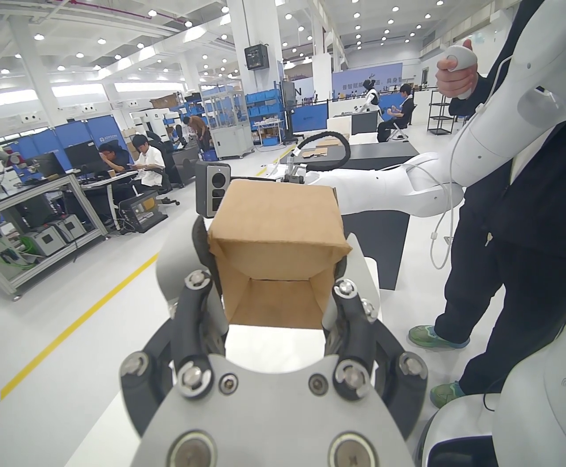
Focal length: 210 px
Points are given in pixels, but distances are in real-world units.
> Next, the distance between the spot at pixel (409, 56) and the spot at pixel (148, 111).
7.2 m
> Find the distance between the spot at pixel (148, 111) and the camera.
3.7 m
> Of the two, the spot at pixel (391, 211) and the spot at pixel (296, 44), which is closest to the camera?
the spot at pixel (391, 211)
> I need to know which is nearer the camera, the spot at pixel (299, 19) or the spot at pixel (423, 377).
the spot at pixel (423, 377)
